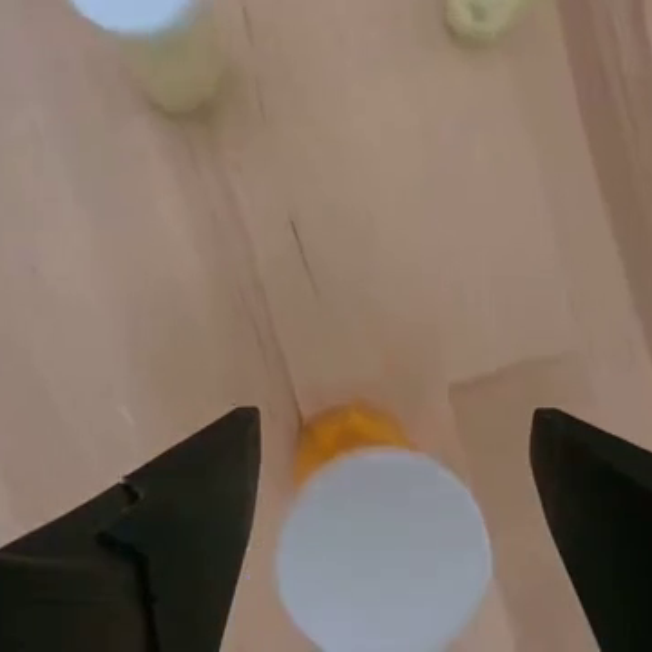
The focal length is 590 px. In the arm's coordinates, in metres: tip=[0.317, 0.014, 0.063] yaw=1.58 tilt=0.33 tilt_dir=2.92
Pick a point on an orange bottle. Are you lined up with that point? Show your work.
Orange bottle: pixel (370, 517)
Going straight down, the gripper lands at: (368, 379)
Gap right in the picture ~ -0.006 m
Gap up in the picture ~ -0.019 m
Picture right, in the arm's axes = (cos(yaw), sin(yaw)) = (cos(1.58), sin(1.58)) = (-0.009, 1.000)
Picture up, in the arm's axes = (-sin(yaw), cos(yaw)) = (-1.000, -0.009)
Move = gap right * picture right + gap up * picture up = -0.006 * (-0.009, 1.000) + (-0.019) * (-1.000, -0.009) = (0.019, -0.006) m
Goal = tip + move = (0.317, 0.014) + (0.019, -0.006) = (0.336, 0.008) m
Distance to move = sqrt(0.019**2 + (-0.006)**2) = 0.01992 m
Lined up (within 0.02 m)? 0.01992 < 0.02, so yes
